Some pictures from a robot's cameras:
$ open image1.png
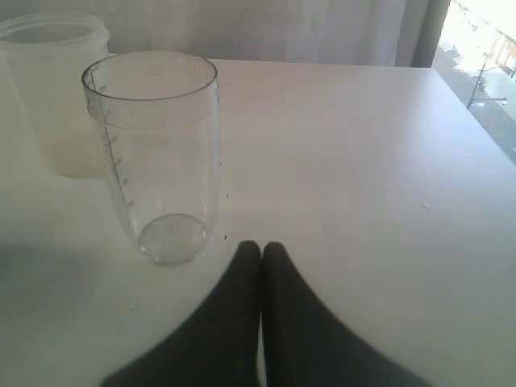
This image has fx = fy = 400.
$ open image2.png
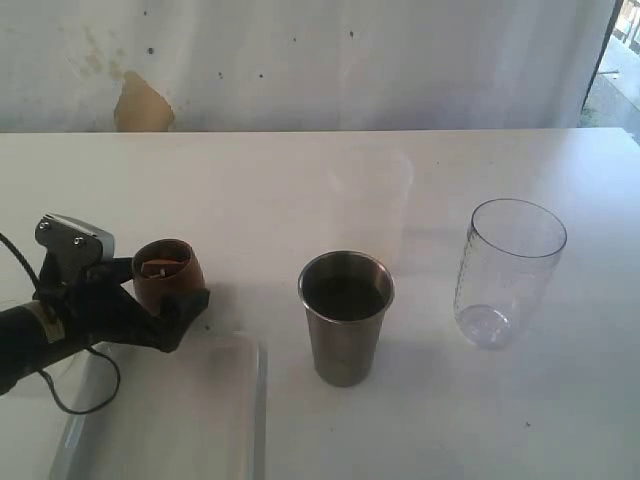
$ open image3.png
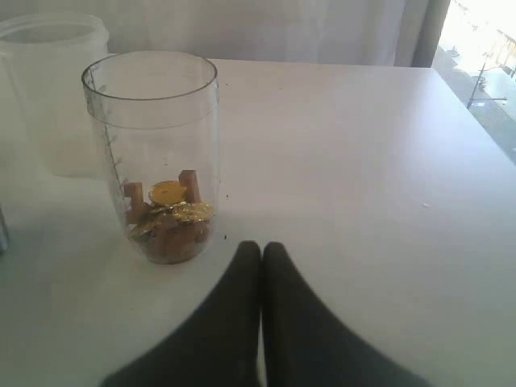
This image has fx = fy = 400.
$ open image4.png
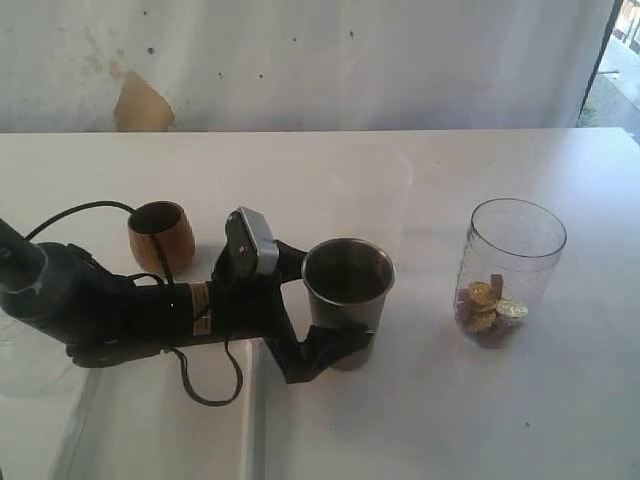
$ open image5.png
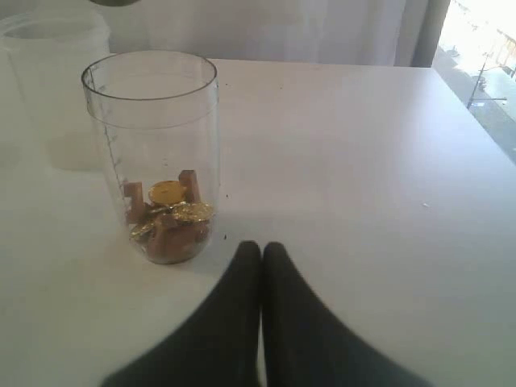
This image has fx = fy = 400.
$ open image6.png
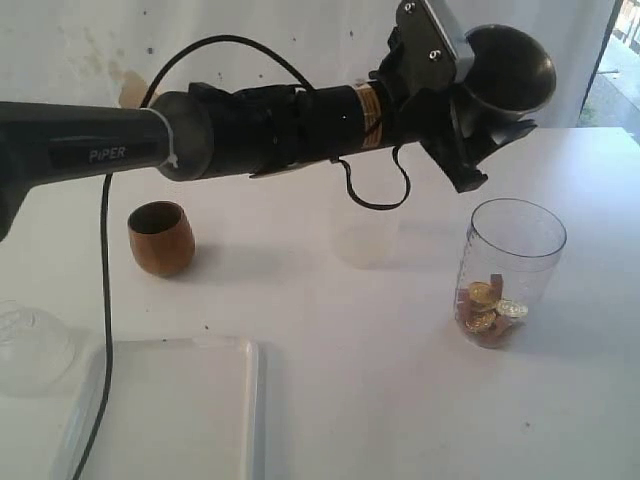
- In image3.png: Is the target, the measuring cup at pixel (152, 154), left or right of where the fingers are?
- Left
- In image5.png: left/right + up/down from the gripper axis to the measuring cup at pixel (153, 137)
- Left by 2.6 inches, up by 0.4 inches
